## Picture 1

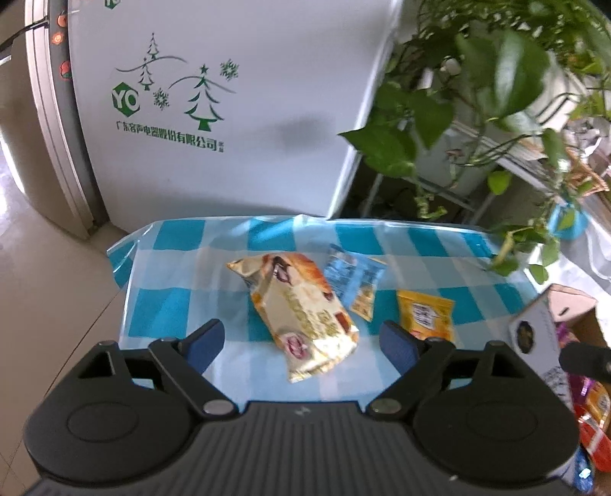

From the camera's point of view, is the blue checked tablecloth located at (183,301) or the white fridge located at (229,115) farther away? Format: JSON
{"estimate": "white fridge"}
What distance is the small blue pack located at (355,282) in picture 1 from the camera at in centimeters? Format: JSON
{"estimate_cm": 28.0}
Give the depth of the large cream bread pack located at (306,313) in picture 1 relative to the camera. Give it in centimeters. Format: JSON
{"estimate_cm": 21.0}
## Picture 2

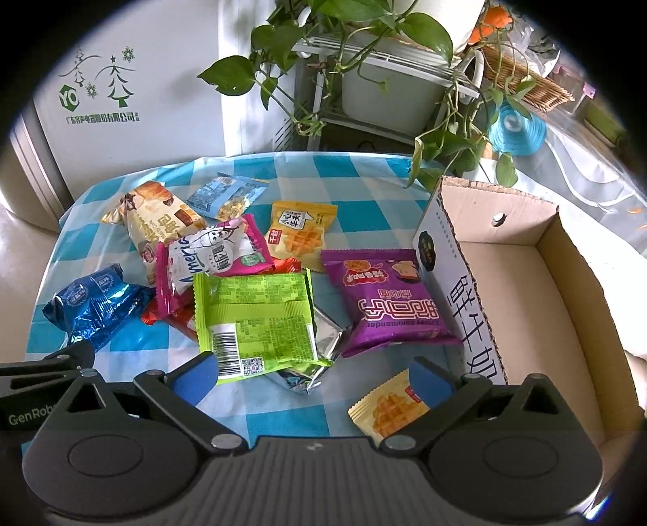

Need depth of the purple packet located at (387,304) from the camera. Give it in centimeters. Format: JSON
{"estimate_cm": 21.0}
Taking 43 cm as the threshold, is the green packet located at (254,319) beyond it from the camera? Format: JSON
{"estimate": false}
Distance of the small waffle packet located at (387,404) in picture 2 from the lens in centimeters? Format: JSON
{"estimate_cm": 19.0}
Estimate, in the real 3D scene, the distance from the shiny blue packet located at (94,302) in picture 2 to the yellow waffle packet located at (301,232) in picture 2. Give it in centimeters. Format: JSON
{"estimate_cm": 18.7}
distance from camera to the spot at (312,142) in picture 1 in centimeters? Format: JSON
{"estimate_cm": 29.3}
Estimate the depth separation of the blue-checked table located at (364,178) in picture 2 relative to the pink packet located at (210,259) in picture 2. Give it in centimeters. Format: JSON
{"estimate_cm": 18.2}
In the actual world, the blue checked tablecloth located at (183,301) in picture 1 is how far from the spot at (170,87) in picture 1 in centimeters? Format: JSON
{"estimate_cm": 26.4}
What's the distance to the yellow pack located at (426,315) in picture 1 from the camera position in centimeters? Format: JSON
{"estimate_cm": 26.9}
